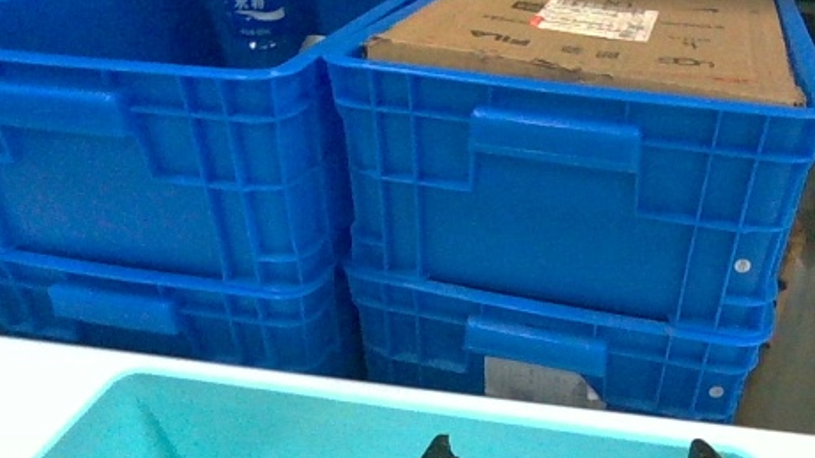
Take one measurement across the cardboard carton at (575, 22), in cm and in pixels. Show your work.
Real span ≈ 28.5 cm
Endpoints: (428, 5), (785, 47)
Span in the image = √((785 − 428)² + (47 − 5)²) = 359 px
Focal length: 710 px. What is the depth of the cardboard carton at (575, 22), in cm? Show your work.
Depth = focal length × real span ÷ span in the image = 710 × 28.5 ÷ 359 = 56.4 cm
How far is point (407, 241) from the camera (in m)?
0.510
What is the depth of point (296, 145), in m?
0.467
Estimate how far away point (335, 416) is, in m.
0.352
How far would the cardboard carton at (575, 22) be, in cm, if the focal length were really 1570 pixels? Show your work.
Depth = focal length × real span ÷ span in the image = 1570 × 28.5 ÷ 359 = 124.6 cm
